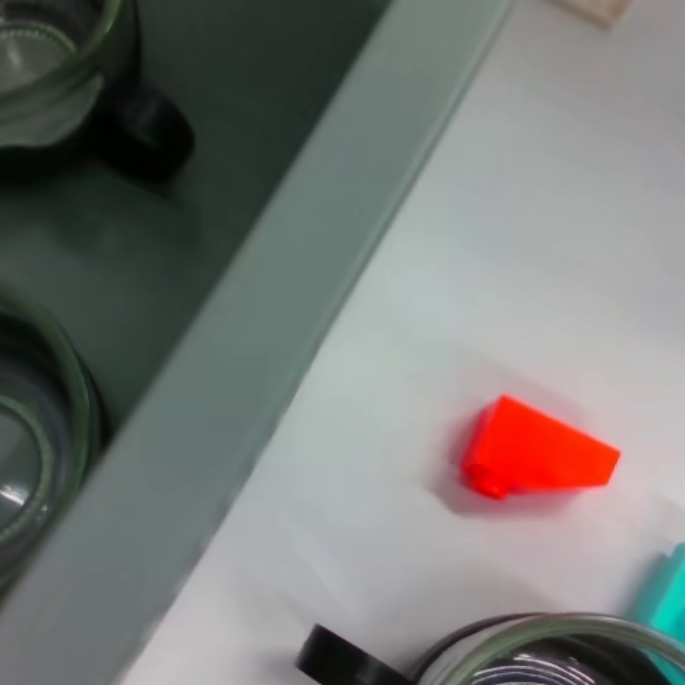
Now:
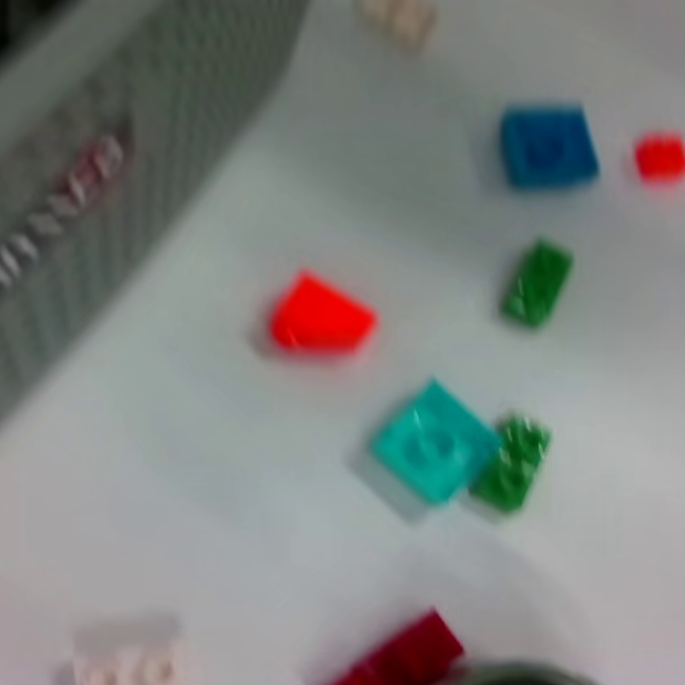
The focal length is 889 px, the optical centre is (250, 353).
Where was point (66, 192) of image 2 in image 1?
hidden
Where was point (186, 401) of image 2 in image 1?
[354, 589]
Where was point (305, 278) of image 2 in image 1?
[505, 407]
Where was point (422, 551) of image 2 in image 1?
out of view
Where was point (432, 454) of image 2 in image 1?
out of view
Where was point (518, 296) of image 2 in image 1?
out of view
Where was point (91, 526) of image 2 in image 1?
out of view
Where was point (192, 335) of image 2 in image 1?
[351, 489]
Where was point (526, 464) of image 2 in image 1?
out of view
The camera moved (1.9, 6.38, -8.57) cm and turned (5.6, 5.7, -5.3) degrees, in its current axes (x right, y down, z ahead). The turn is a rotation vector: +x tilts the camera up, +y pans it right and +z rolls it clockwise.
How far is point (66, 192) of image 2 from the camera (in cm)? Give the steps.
Match in image 1: hidden, so can't triangulate
Depth by eye ≈ 20.5 cm
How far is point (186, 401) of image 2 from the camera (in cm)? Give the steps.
Match in image 1: (354, 589)
Lens distortion: small
Corrected for the turn = (354, 589) rotated by (-5.6, -5.7, 5.3) degrees = (240, 688)
Disparity in y = 688 - 401 = 287 px
Pixels from centre = 688 - 353 = 335 px
Depth = (focal length * move down - pixels from centre * move ahead) / disparity = (889 * 6.38 - 335 * (-8.57)) / 287 = (5671.82 - (-2870.95)) / 287 = 8542.77 / 287 = 29.8 cm
